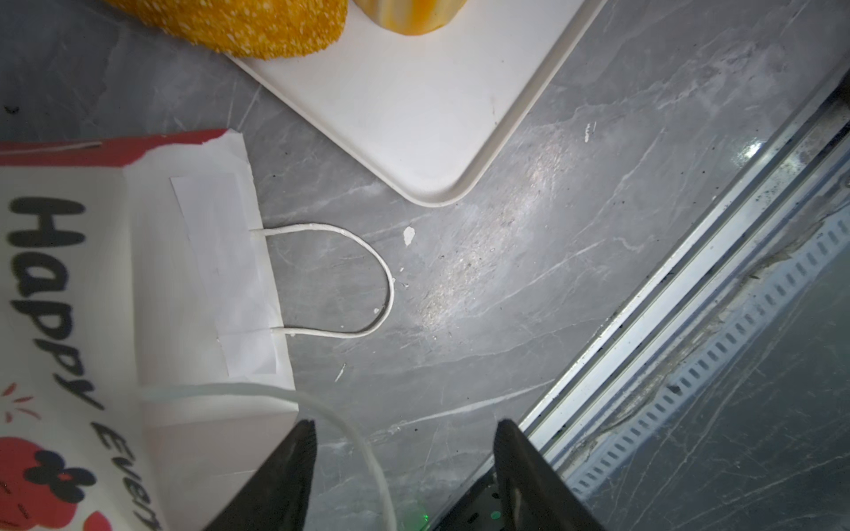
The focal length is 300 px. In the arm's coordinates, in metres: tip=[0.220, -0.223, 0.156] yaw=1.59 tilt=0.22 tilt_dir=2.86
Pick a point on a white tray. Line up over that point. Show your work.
White tray: at (420, 104)
Spot straight below the gripper: (392, 287)
Gap right in the picture ≈ 0.019 m
Gap up in the picture ≈ 0.123 m
Picture right, in the arm's axes = (cos(yaw), sin(yaw)) = (cos(1.59), sin(1.59)) = (-0.019, 1.000)
Picture up, in the arm's axes = (-sin(yaw), cos(yaw)) = (-1.000, -0.019)
Move = gap right · picture right + gap up · picture up = 0.019 · (-0.019, 1.000) + 0.123 · (-1.000, -0.019) = (-0.123, 0.017) m
Goal = tip + move = (0.220, -0.223) + (-0.123, 0.017) = (0.097, -0.206) m
Distance to move = √((-0.123)² + 0.017²) = 0.124 m
Lined up before moving (within 0.02 m)? 0.124 ≥ 0.02, so no
